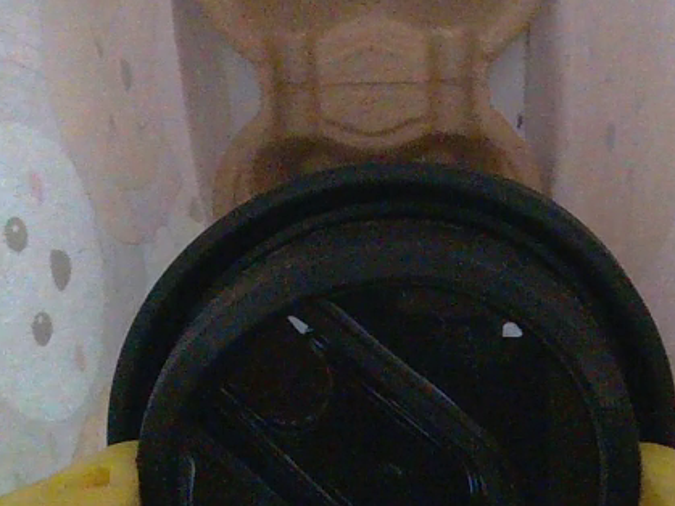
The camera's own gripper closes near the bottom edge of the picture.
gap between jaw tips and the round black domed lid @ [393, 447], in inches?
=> 0.4 in.
